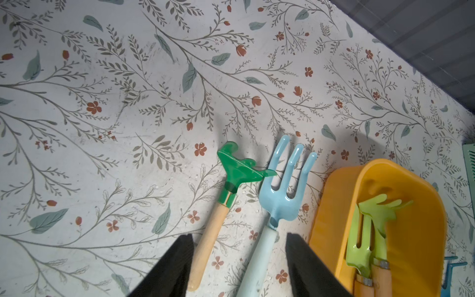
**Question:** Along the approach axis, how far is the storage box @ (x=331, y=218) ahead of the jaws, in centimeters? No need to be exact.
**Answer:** 9 centimeters

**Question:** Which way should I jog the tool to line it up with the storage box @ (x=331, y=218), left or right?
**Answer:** Right

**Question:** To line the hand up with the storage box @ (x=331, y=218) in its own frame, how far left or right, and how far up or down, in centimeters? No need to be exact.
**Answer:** 12 centimeters right / 8 centimeters down

